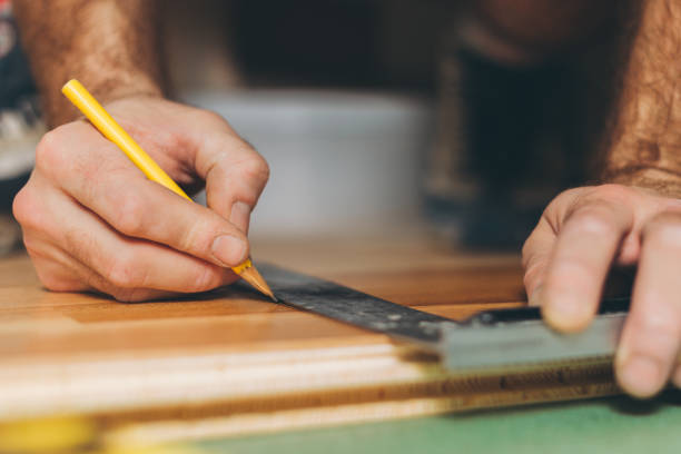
<question>Next: the surface at x=40, y=232 or the surface at x=125, y=364, which is closer to the camera? Answer in a sentence.</question>
<answer>The surface at x=125, y=364 is closer.</answer>
<question>Estimate the camera's range to the yellow pencil near x=144, y=161. Report lengths in centimeters. Answer in a sentence.</question>
<answer>It's 37.8 cm away.</answer>
<question>What depth does the camera see the surface at x=140, y=371 at in centimeters? Answer in a sentence.</question>
<answer>It's 29.0 cm away.</answer>
